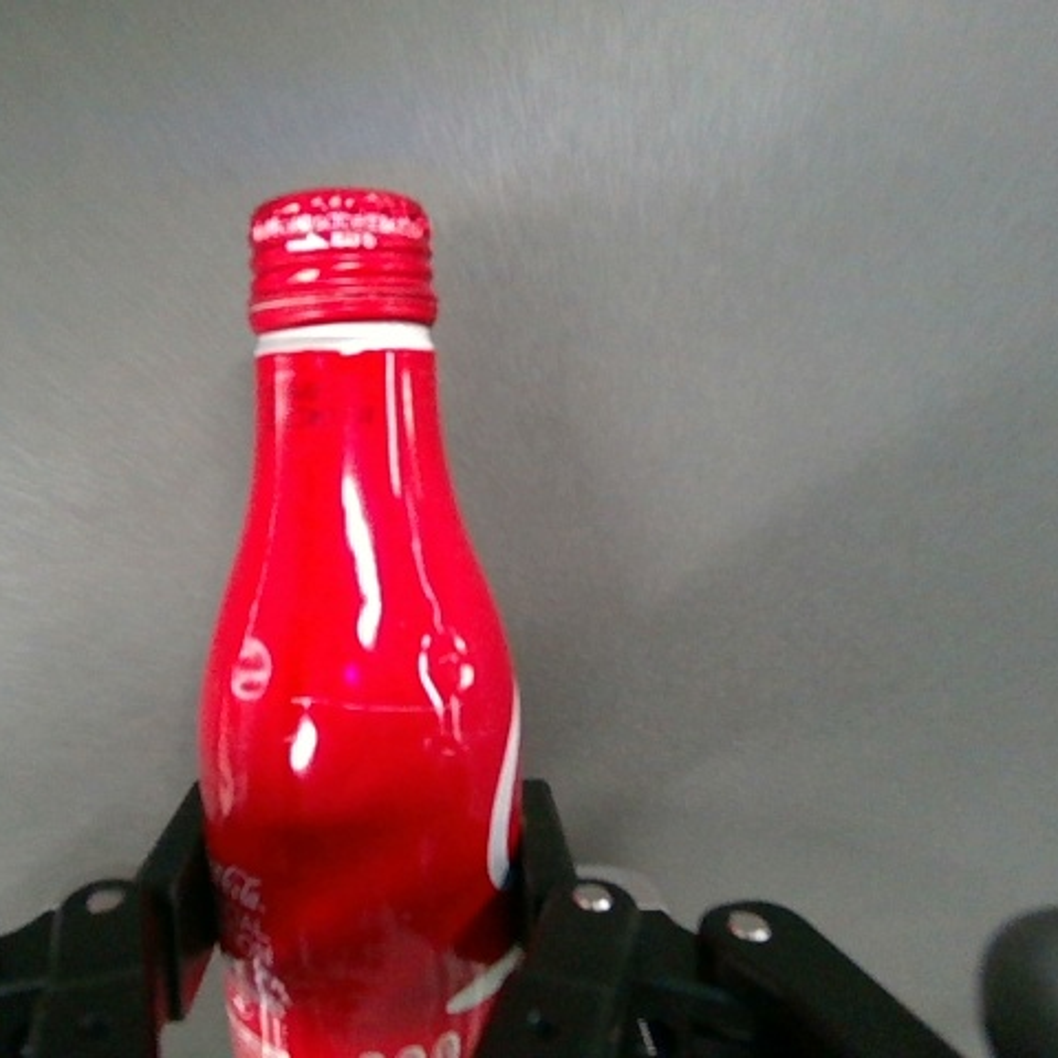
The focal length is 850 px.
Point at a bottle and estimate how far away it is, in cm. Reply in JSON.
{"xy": [362, 715], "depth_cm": 11.2}
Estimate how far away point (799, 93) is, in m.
0.164
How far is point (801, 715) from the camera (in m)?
0.179
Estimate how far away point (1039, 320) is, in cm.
16.9
